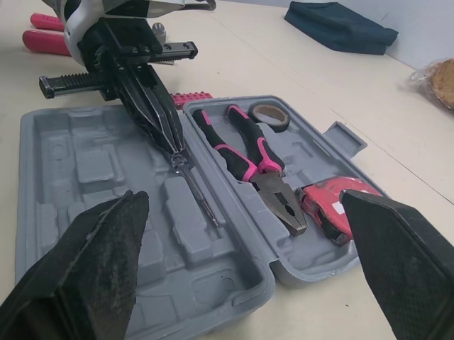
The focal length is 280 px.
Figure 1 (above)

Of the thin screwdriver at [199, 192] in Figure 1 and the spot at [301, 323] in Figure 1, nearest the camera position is the spot at [301, 323] in Figure 1.
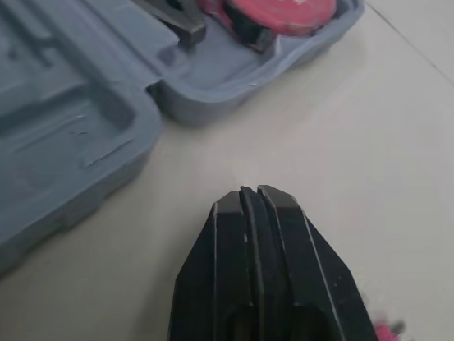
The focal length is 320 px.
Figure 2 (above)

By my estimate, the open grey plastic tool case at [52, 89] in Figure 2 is 4.0 inches from the camera.
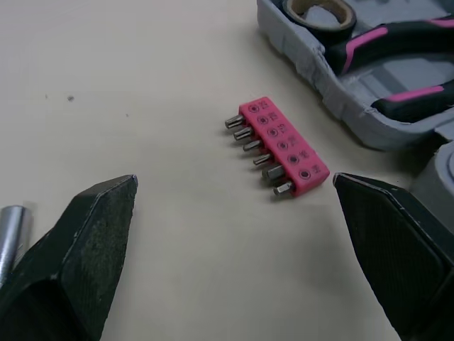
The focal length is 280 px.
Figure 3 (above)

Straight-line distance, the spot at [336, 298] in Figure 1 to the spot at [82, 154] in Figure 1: 7.8 inches.
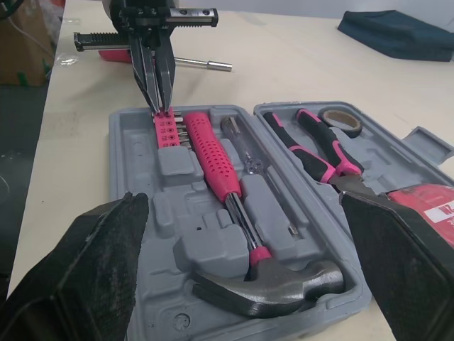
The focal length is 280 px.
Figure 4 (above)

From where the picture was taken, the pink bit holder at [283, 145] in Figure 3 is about 4.5 inches away.
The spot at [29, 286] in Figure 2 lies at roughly 3.5 inches from the camera.
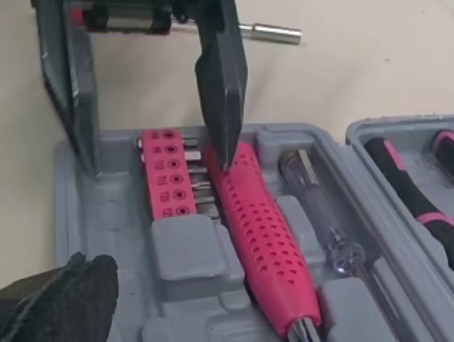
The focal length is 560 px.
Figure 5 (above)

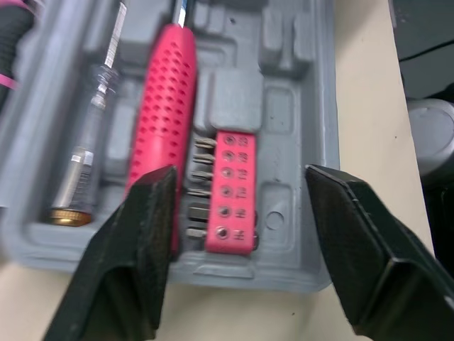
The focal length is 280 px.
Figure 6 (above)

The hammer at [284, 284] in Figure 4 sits 5.4 inches from the camera.
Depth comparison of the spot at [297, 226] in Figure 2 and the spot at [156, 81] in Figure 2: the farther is the spot at [156, 81] in Figure 2.
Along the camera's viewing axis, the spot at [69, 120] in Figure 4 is 9.9 inches out.
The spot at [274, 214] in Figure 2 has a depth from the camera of 2.9 inches.
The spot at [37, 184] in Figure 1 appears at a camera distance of 6.9 inches.
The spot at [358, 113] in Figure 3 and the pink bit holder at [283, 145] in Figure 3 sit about 1.4 inches from each other.
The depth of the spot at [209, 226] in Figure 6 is 3.8 inches.
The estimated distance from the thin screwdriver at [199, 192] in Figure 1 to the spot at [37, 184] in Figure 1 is 4.1 inches.
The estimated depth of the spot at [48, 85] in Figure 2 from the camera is 4.0 inches.
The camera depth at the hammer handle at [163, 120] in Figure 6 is 4.5 inches.
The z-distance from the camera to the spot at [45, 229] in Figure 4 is 6.5 inches.
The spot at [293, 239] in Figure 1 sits 7.8 inches from the camera.
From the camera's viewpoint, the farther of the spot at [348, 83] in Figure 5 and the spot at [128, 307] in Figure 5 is the spot at [348, 83] in Figure 5.
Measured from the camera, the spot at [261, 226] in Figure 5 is 8.3 inches away.
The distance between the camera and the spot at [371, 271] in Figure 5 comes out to 7.9 inches.
